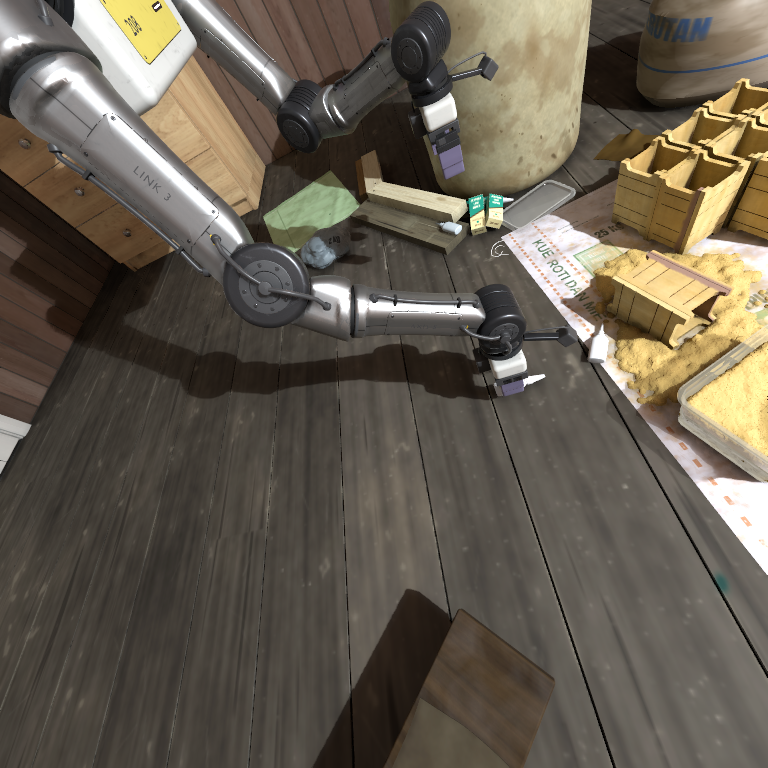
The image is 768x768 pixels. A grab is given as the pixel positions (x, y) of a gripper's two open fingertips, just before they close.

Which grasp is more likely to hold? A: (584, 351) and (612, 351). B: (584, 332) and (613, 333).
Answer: A

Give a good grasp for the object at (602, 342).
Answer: [[584, 344], [614, 346]]

